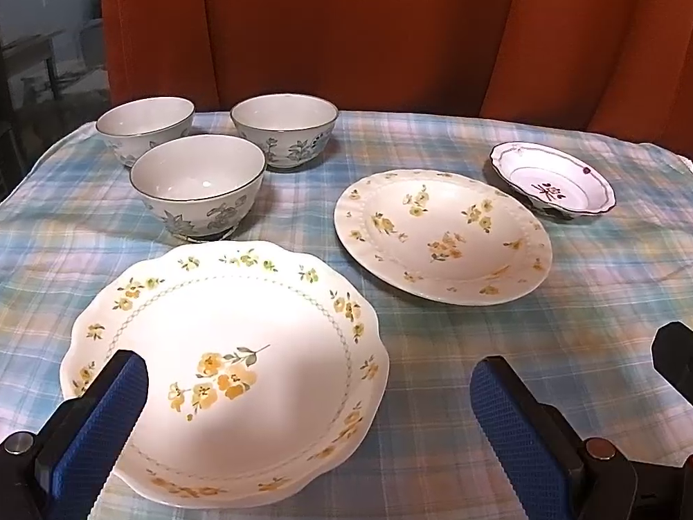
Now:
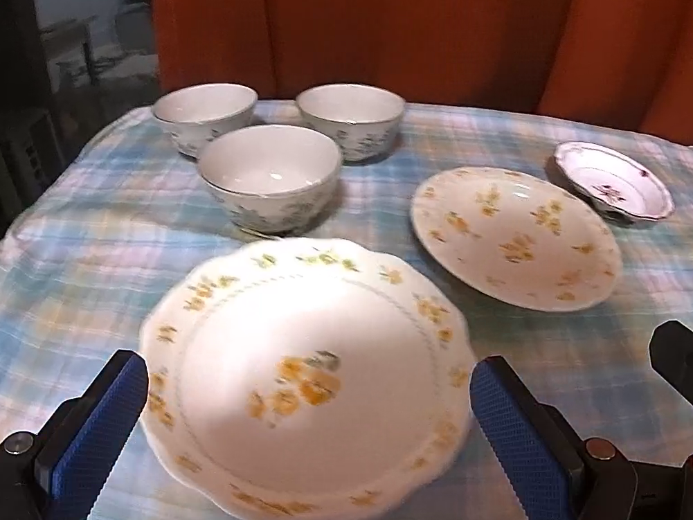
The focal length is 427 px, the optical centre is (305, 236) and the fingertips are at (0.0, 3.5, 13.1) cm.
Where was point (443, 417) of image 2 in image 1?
[352, 408]
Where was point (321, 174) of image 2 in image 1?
[245, 180]
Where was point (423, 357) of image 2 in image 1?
[336, 351]
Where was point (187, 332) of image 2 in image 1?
[115, 330]
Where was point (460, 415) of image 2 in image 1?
[367, 406]
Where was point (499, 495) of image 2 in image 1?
[419, 486]
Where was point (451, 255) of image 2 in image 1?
[370, 254]
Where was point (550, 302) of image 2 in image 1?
[472, 296]
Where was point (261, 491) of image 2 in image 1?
[175, 476]
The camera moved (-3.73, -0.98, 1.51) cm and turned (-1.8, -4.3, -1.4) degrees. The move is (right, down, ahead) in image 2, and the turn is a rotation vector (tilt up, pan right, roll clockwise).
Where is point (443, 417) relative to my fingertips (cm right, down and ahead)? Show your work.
Match in image 1: (352, 408)
Lens distortion: too large to triangulate
Estimated depth ≈ 22.4 cm
Right of the camera ≈ 8.1 cm
Down from the camera ≈ 10.6 cm
Offset = (right, down, depth) − fingertips = (8.1, 10.6, 22.4) − (0.0, 3.5, 13.1) = (8.1, 7.1, 9.3) cm
Between the fingers? no
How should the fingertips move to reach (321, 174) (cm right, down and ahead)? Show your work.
Match in image 1: (245, 180)
Lens distortion: small
With the camera's turn undone = (245, 180) rotated by (1.8, 4.3, 1.4) degrees = (279, 166)
Disparity in x = 279 − 321 = -42 px
Pixels from centre = 279 − 305 = -26 px
Depth = (focal length × move right − pixels from centre × move ahead) / disparity = (427 × (-3.73) − (-26) × 1.51) / (-42) = (-1592.71 − (-39.26)) / (-42) = -1553.45 / (-42) = 37.0 cm
Right of the camera = (x − centre x) × depth / focal length = (321 − 305) × 37.0 / 427 = 1.4 cm
Down from the camera = (y − centre y) × depth / focal length = (174 − 236) × 37.0 / 427 = -5.4 cm
Offset = (right, down, depth) − fingertips = (1.4, -5.4, 37.0) − (0.0, 3.5, 13.1) = (1.4, -8.9, 23.9) cm
Between the fingers? no
